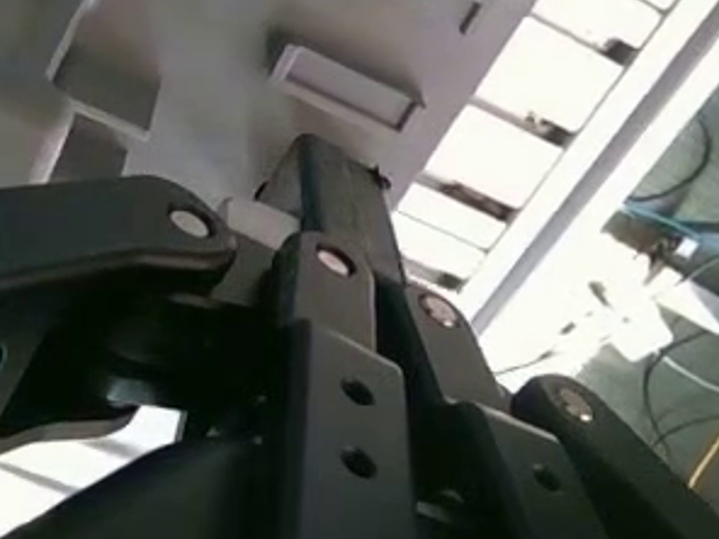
Which is further into the scene, the point at (x=644, y=457) or the point at (x=248, y=142)? Answer: The point at (x=248, y=142), by depth.
How far is the point at (x=227, y=57) from where the picture was taken? Answer: Roughly 35.2 centimetres.
Q: distance between the point at (x=212, y=137) and the point at (x=547, y=263)? Answer: roughly 15.6 centimetres
Give me the range from the camera to the point at (x=671, y=74). Answer: Estimated at 38.4 centimetres.
